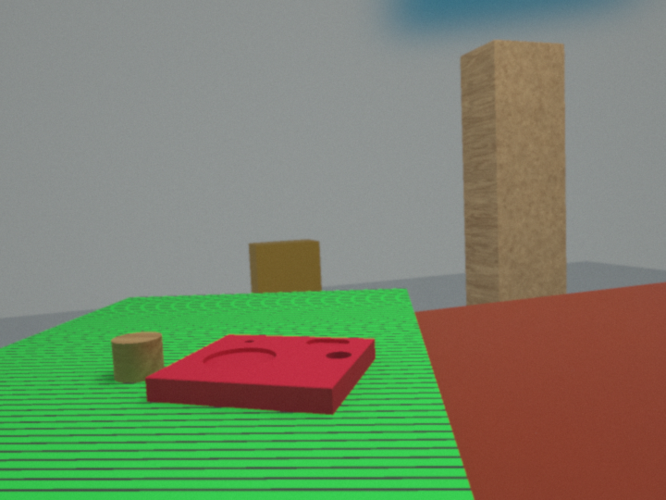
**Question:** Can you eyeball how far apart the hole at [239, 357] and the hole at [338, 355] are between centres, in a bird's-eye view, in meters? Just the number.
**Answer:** 0.07

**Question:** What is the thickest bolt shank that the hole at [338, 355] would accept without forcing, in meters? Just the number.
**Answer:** 0.02

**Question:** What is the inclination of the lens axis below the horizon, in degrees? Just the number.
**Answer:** 5

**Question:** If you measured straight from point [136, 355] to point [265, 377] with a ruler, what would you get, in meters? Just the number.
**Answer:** 0.11

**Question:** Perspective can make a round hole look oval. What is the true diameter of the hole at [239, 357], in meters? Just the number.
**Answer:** 0.05

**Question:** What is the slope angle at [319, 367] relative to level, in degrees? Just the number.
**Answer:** 0

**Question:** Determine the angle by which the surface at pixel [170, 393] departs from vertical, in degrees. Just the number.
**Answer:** 0

